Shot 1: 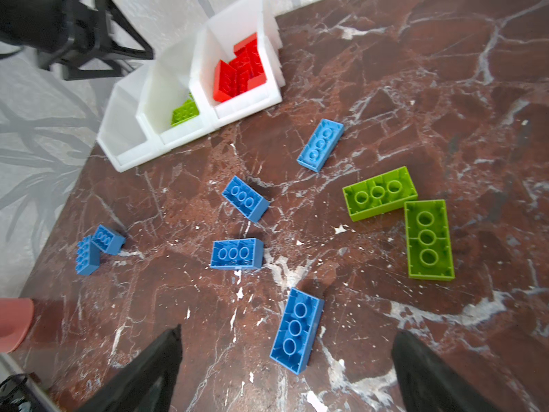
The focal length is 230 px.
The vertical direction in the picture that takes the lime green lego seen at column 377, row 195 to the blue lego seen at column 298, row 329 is down.
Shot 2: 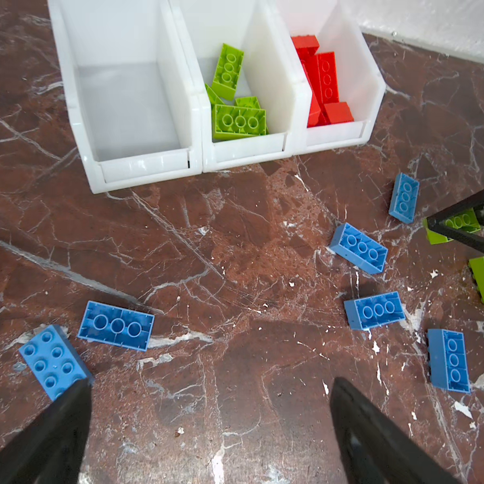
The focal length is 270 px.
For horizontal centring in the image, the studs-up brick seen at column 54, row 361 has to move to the right.
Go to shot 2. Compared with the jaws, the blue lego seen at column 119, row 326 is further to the left in the image.
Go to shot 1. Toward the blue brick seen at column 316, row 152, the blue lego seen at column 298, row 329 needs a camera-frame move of 0.028 m right, 0.177 m up and 0.068 m forward.
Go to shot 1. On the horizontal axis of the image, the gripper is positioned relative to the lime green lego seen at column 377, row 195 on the left.
